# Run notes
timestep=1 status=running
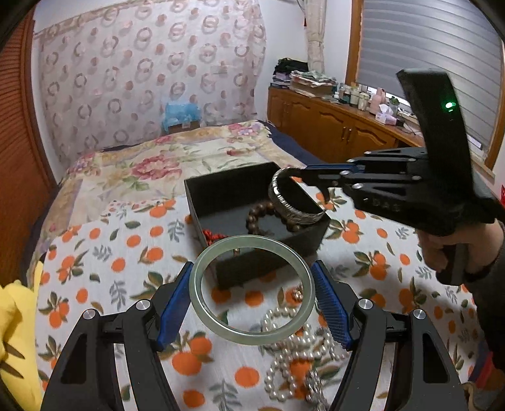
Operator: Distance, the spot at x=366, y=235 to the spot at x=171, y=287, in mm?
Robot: 271 mm
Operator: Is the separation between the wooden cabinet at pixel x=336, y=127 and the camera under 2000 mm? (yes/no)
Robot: Yes
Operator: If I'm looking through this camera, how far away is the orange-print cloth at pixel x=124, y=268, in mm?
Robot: 200 mm
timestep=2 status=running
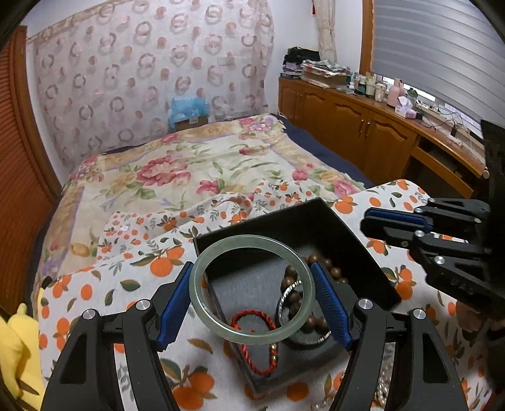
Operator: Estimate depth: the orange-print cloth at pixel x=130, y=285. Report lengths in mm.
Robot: 179 mm
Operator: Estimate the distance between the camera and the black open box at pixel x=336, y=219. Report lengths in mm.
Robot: 175 mm
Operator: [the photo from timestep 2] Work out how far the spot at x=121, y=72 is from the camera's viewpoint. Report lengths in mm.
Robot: 1164 mm
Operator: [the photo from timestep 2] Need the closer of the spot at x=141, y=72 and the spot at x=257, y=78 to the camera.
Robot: The spot at x=141, y=72
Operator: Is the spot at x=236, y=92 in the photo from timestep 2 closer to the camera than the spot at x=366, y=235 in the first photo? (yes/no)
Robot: No
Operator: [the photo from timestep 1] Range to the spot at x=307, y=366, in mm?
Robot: 135 mm
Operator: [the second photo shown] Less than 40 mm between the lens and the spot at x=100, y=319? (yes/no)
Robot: No
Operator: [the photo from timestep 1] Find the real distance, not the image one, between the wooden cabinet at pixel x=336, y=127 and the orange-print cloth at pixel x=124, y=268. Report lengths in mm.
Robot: 1615 mm
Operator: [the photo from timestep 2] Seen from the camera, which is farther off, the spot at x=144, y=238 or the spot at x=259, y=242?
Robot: The spot at x=144, y=238
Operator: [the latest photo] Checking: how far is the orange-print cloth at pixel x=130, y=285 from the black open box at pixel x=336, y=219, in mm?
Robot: 225 mm
